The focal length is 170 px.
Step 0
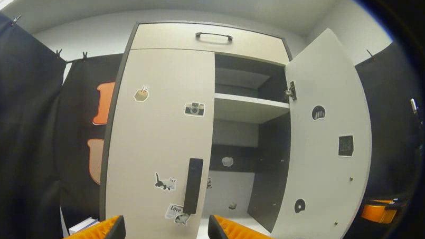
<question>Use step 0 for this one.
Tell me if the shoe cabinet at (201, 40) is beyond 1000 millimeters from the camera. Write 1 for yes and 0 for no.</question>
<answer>0</answer>
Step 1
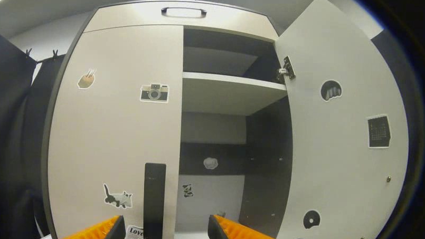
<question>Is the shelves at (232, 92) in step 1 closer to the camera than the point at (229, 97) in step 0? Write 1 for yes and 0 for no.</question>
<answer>1</answer>
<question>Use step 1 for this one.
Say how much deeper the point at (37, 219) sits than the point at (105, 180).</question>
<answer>189 millimeters.</answer>
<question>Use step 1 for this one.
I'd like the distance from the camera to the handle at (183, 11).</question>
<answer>360 millimeters.</answer>
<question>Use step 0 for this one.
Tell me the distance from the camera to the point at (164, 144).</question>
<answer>382 millimeters.</answer>
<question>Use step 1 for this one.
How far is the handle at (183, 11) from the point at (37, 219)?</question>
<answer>1391 millimeters.</answer>
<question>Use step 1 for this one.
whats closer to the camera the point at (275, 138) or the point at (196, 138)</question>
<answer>The point at (275, 138).</answer>
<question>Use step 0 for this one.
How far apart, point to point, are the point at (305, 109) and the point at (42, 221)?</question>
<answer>1452 millimeters.</answer>
